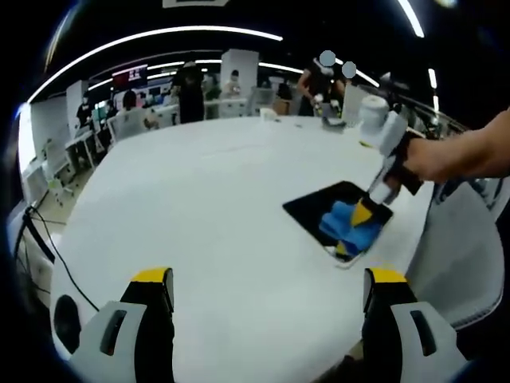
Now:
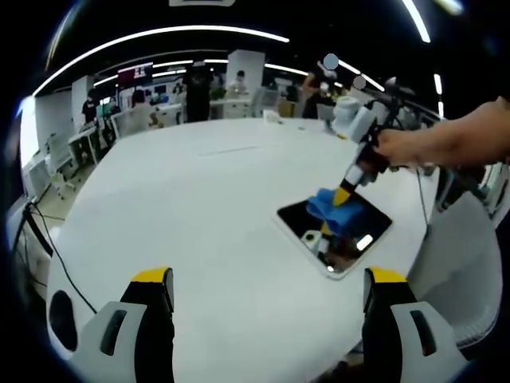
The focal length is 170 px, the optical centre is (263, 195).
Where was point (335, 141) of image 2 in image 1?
[333, 138]
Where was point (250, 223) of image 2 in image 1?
[256, 219]
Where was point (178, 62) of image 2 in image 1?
[173, 64]
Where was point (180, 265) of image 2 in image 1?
[189, 263]
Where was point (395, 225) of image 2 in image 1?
[395, 217]
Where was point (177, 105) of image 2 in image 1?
[172, 106]
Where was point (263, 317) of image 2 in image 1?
[275, 309]
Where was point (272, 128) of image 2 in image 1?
[269, 126]
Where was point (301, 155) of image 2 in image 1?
[300, 152]
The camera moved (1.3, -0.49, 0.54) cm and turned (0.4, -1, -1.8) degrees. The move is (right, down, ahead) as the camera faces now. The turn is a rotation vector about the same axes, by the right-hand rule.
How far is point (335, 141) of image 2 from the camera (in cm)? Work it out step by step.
In image 1: (333, 138)
Lens distortion: too large to triangulate
Depth ≈ 82.3 cm
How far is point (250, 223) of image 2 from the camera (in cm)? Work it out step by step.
In image 1: (256, 219)
Lens distortion: small
Corrected for the turn = (256, 219) rotated by (-0.4, 1, 1.8) degrees = (258, 220)
Parallax in x = 258 − 250 = 8 px, too small to triangulate
Depth ≈ 28.4 cm
